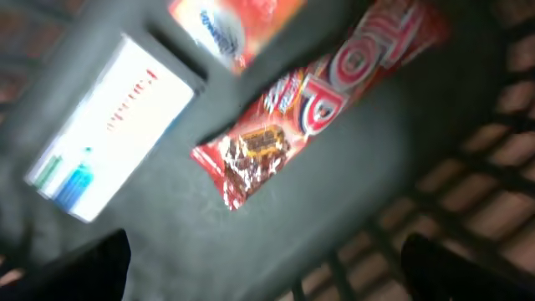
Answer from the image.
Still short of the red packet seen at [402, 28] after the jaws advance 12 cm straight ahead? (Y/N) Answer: N
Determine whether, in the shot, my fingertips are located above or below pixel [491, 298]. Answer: above
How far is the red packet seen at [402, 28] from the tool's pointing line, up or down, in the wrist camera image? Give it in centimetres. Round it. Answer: up 7 cm
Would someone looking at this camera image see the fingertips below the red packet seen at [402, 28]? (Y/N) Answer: Y
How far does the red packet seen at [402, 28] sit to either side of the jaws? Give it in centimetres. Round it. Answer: right 8 cm
